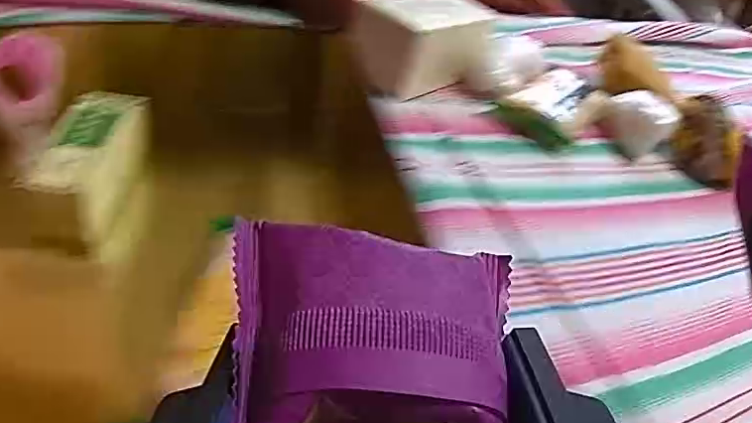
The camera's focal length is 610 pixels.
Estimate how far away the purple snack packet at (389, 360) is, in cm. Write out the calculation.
Actual size ≈ 4.5 cm
Opposite edges: (235, 353), (504, 366)
Size in the image = √((504 − 235)² + (366 − 353)²) = 269 px
Depth = focal length × actual size / size in the image = 610 × 4.5 / 269 = 10.2 cm
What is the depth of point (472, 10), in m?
0.41
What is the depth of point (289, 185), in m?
0.29
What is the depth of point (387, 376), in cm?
9.0
